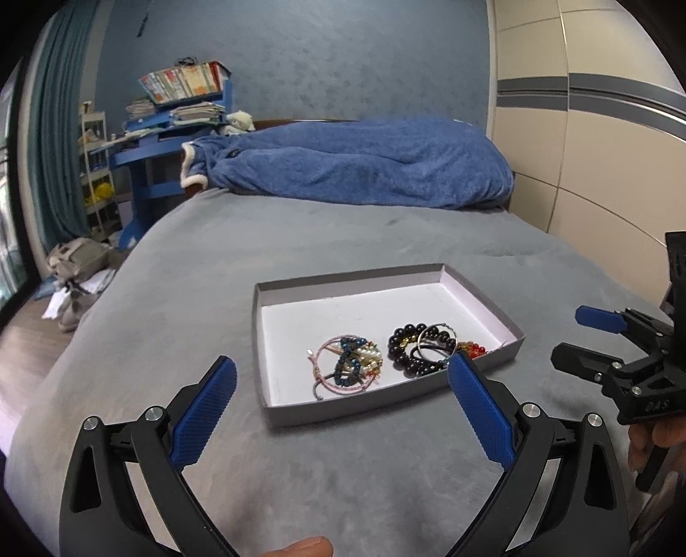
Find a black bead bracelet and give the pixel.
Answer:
(412, 342)

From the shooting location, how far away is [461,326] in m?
0.324

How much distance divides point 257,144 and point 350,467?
50.35 inches

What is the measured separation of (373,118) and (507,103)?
1.082m

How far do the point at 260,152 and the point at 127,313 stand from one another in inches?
33.90

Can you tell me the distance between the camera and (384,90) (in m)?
1.447

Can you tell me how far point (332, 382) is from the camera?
9.69 inches

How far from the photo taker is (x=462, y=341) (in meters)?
0.296

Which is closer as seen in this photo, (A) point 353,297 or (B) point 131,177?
(A) point 353,297

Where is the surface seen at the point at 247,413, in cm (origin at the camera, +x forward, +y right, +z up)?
(20.5, -8.6, -11.7)

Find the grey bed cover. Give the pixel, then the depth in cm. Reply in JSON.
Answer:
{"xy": [343, 472], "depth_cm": 16.5}

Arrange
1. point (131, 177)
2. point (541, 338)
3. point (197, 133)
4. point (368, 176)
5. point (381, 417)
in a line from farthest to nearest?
point (131, 177) > point (197, 133) > point (368, 176) > point (541, 338) > point (381, 417)

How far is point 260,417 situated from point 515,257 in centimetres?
65.0

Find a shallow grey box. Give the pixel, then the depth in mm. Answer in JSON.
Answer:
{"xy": [275, 326], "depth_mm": 313}

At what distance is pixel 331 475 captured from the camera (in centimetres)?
16.2

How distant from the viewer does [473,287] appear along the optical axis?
35.2 centimetres

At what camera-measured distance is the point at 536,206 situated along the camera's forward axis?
52.43 inches

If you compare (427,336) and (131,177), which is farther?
(131,177)

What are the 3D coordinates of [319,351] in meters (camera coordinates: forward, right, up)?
(0.279, -0.026, -0.074)

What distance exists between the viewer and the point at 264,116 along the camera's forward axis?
1.437m

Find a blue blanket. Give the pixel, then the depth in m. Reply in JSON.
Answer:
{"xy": [365, 163], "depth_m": 0.950}
